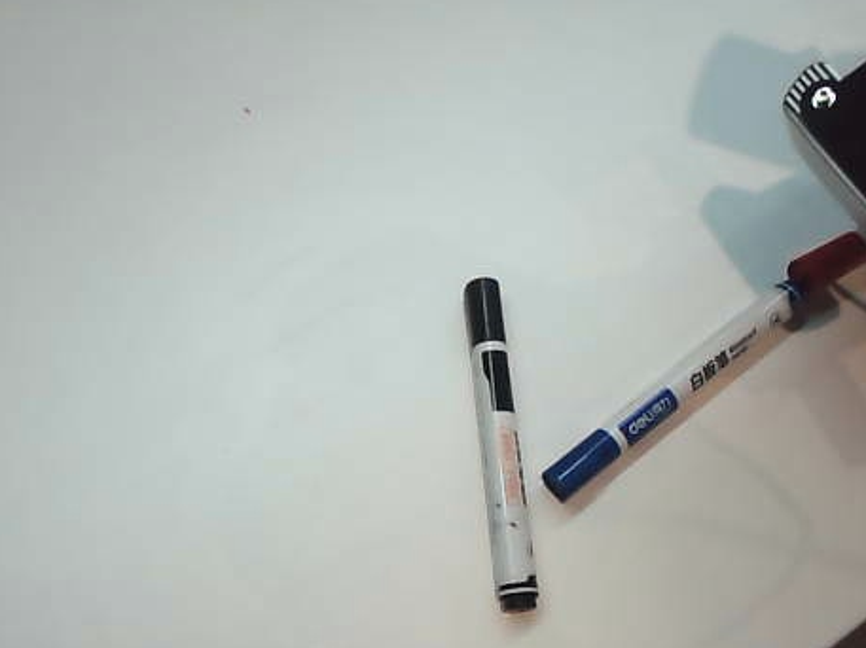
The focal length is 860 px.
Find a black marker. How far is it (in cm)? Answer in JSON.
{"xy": [505, 446], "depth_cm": 35.2}
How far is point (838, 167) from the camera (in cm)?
29.2
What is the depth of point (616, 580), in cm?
34.4
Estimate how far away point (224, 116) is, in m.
0.42
